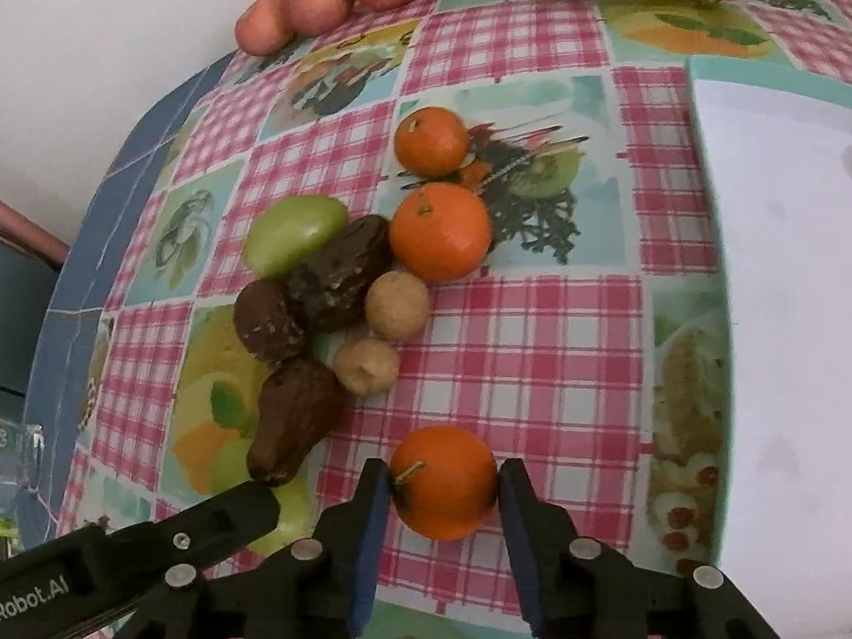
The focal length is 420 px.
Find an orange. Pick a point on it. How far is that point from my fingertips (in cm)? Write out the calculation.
Where the fingertips would meet: at (442, 478), depth ≈ 12.9 cm
Orange: at (443, 468), depth ≈ 11.4 cm
Forward = object depth - fingertip depth = 11.4 - 12.9 = -1.5 cm
Right of the fingertips ≈ 0.0 cm
Down from the fingertips ≈ -0.7 cm
Straight-line distance = √(forward² + right² + down²) = √((-1.5)² + 0.0² + (-0.7)²) = 1.7 cm
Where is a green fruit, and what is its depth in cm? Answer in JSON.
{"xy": [295, 225], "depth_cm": 17.0}
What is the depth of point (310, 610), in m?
0.06
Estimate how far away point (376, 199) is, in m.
0.20
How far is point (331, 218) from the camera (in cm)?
17.5
